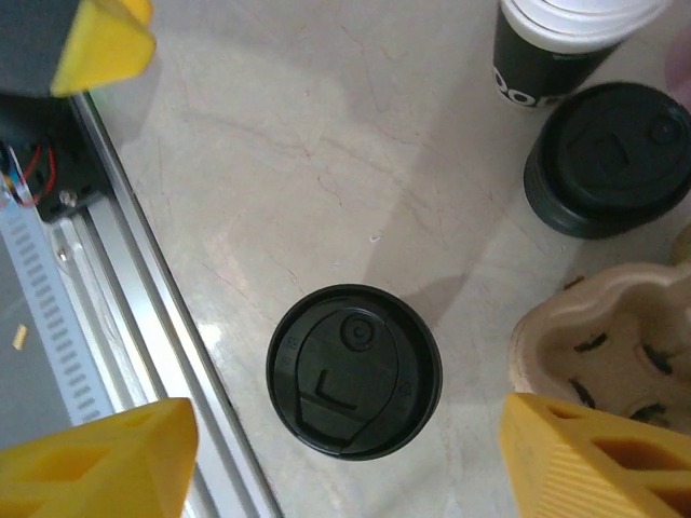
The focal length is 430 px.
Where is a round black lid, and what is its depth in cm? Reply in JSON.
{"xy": [353, 364], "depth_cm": 20.2}
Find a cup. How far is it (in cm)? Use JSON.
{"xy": [551, 42], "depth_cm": 22.3}
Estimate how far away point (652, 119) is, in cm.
24.0
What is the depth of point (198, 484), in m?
0.336
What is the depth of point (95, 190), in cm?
37.2
